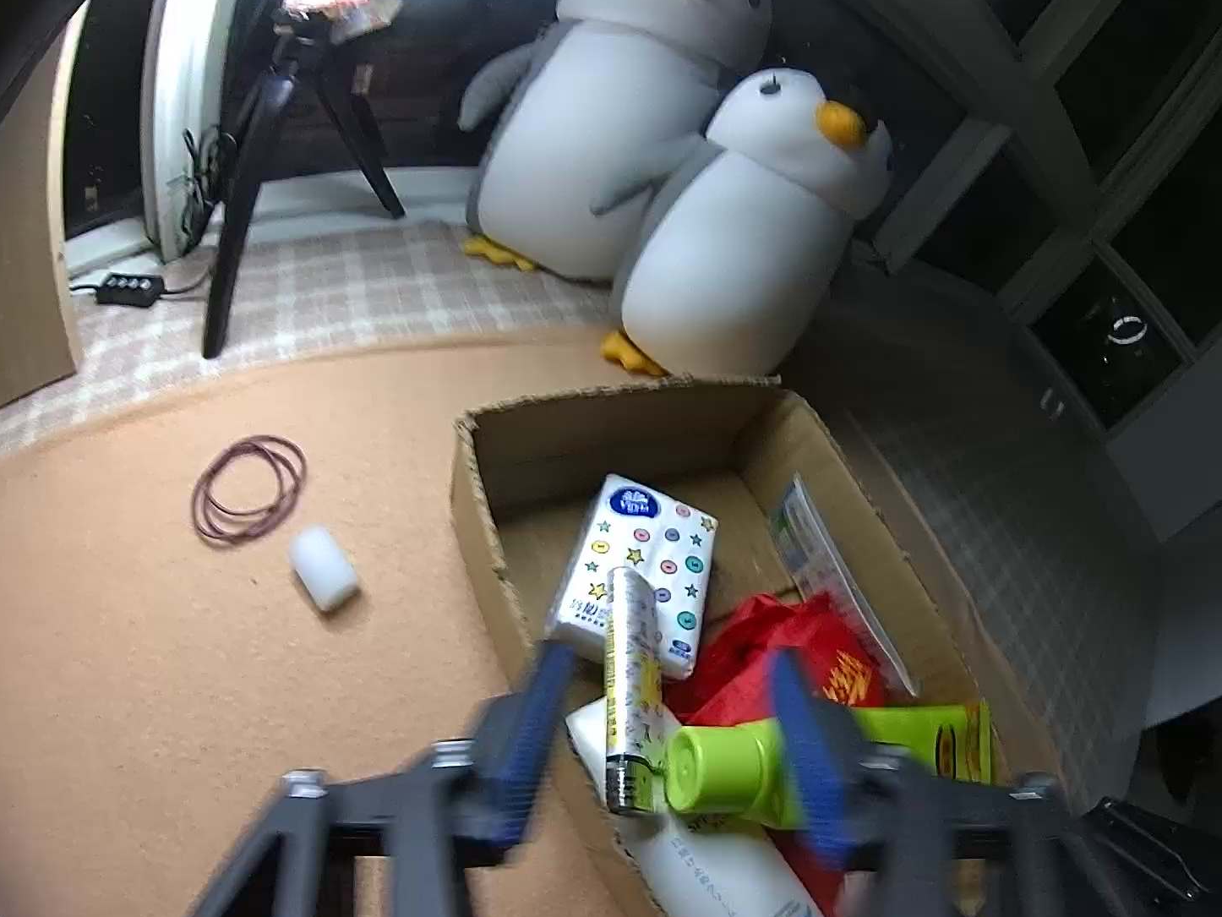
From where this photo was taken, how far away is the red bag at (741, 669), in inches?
7.9 in.

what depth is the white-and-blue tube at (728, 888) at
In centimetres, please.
13.0 cm.

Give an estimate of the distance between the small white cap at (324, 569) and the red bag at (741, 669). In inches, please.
6.7 in.

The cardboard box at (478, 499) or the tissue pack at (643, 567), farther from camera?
The tissue pack.

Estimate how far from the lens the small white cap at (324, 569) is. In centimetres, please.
16.7 cm.

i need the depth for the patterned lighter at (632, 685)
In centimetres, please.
15.6 cm.

